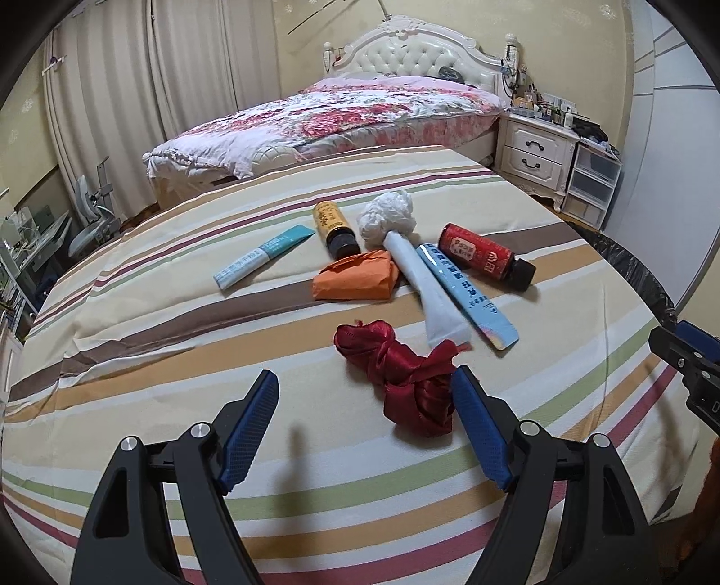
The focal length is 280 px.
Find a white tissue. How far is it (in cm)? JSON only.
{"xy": [388, 212], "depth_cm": 18.6}
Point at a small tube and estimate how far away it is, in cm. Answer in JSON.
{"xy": [258, 257], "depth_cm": 20.0}
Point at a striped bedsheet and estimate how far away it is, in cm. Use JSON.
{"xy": [136, 344], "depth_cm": 16.0}
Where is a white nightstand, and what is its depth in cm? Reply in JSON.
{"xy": [536, 151], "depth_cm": 128.0}
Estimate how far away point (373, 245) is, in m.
0.210
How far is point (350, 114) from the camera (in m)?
0.651
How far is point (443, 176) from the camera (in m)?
0.295
